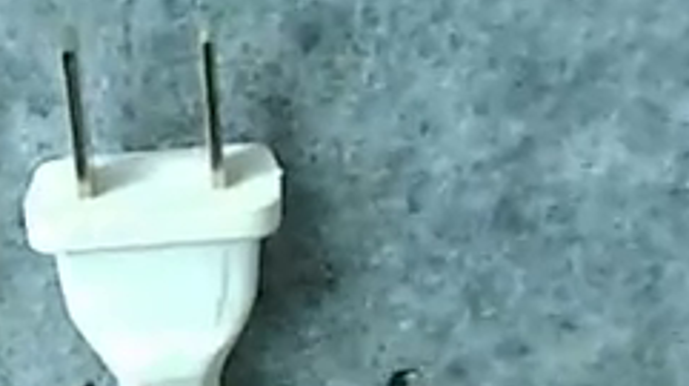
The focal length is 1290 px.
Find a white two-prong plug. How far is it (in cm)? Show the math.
Pixel: (152, 235)
Endpoints: (31, 241), (257, 291)
Apparent size = √((257 - 31)² + (291 - 241)²) = 231 px
True size ≈ 2.2 cm
Distance from the camera = focal length · true size / apparent size = 1290 · 2.2 / 231 = 12.3 cm
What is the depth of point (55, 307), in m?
0.136
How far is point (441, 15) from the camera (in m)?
0.123
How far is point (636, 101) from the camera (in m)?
0.124
